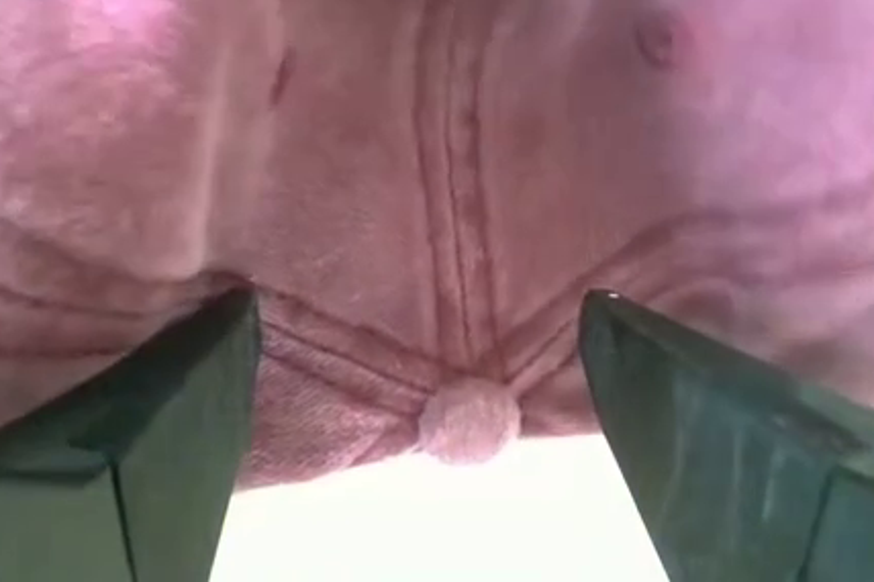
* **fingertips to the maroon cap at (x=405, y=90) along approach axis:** 2 centimeters.
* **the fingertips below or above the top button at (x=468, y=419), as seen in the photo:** Above.
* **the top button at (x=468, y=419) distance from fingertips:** 2 centimeters.
